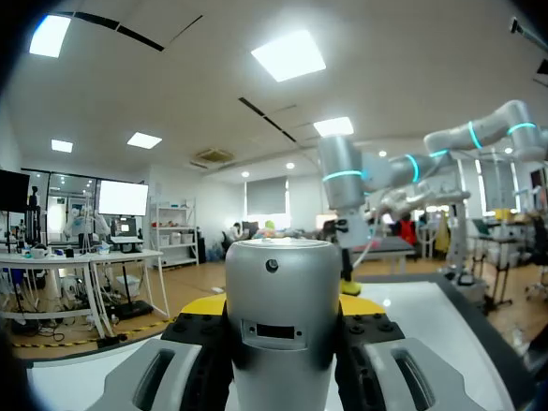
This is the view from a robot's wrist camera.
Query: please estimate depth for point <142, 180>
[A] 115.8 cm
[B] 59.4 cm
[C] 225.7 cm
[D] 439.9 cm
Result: [D] 439.9 cm
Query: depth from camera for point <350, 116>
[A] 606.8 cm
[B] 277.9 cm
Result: [B] 277.9 cm
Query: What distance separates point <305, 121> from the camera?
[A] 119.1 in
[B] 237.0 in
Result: [A] 119.1 in
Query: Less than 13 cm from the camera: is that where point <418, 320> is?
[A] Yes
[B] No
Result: [B] No
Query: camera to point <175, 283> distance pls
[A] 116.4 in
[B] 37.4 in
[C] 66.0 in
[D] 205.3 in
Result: [A] 116.4 in
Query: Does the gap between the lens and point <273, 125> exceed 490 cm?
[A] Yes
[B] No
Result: [B] No
